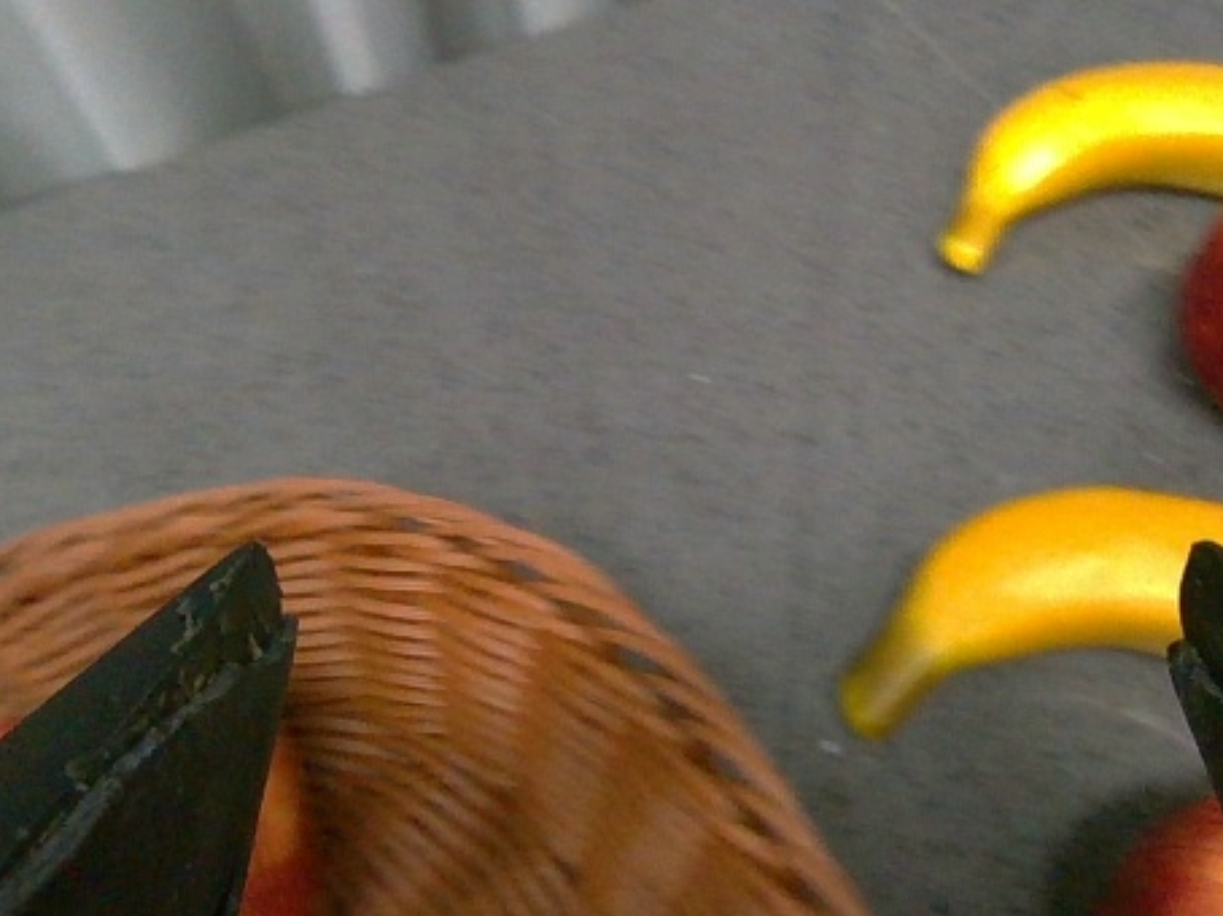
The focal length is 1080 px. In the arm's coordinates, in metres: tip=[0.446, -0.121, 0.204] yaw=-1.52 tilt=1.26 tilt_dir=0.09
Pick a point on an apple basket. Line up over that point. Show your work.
Apple basket: at (540, 790)
Spot straight below the gripper: (727, 911)
Gap right in the image ≈ -0.039 m
Gap up in the image ≈ 0.031 m
Image right, in the arm's axes = (cos(yaw), sin(yaw)) = (cos(-1.52), sin(-1.52)) = (0.051, -0.999)
Image up, in the arm's axes = (-sin(yaw), cos(yaw)) = (0.999, 0.051)
Move = gap right × image right + gap up × image up = -0.039 × (0.051, -0.999) + 0.031 × (0.999, 0.051) = (0.029, 0.041) m
Goal = tip + move = (0.446, -0.121) + (0.029, 0.041) = (0.475, -0.080) m
Distance to move = √(0.029² + 0.041²) = 0.050 m
Already lined up (within 0.02 m)? 0.050 ≥ 0.02, so no
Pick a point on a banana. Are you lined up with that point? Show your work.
Banana: at (1197, 127)
Spot straight below the gripper: (727, 911)
Gap right in the image ≈ 0.167 m
Gap up in the image ≈ 0.230 m
Image right, in the arm's axes = (cos(yaw), sin(yaw)) = (cos(-1.52), sin(-1.52)) = (0.051, -0.999)
Image up, in the arm's axes = (-sin(yaw), cos(yaw)) = (0.999, 0.051)
Move = gap right × image right + gap up × image up = 0.167 × (0.051, -0.999) + 0.230 × (0.999, 0.051) = (0.238, -0.155) m
Goal = tip + move = (0.446, -0.121) + (0.238, -0.155) = (0.684, -0.276) m
Distance to move = √(0.238² + (-0.155)²) = 0.284 m
Lined up (within 0.02 m)? 0.284 ≥ 0.02, so no
